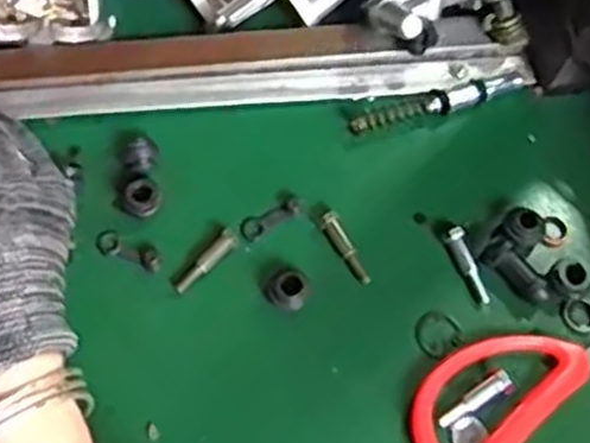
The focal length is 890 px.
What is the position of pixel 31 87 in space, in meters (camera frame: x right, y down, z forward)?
(-0.127, -0.064, 0.418)

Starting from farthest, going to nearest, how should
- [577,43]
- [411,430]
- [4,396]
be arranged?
[577,43] > [411,430] > [4,396]

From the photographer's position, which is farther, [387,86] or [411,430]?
[387,86]

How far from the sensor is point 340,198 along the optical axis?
416mm

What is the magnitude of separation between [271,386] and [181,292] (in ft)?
0.184

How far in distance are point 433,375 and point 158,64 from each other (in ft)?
0.638

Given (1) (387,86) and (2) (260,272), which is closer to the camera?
(2) (260,272)

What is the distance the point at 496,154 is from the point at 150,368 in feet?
0.630

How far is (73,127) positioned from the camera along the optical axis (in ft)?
1.364

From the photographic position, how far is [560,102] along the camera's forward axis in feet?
1.457

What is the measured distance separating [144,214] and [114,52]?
8.9 cm

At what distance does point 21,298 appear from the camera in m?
0.307

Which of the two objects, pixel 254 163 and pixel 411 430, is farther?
pixel 254 163

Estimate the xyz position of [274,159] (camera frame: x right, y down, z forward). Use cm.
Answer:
(-1.0, -2.9, 42.1)

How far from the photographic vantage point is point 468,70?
17.72 inches

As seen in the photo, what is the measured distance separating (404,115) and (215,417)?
16.7cm

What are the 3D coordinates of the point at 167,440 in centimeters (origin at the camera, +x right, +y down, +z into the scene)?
(-5.2, 8.8, 36.6)

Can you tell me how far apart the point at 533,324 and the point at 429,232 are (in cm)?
6.0

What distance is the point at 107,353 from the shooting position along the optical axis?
379 millimetres

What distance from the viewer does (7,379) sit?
0.300m

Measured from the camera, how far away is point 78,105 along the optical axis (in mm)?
419

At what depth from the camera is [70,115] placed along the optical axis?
1.367 ft

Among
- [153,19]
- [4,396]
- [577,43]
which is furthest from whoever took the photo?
[153,19]
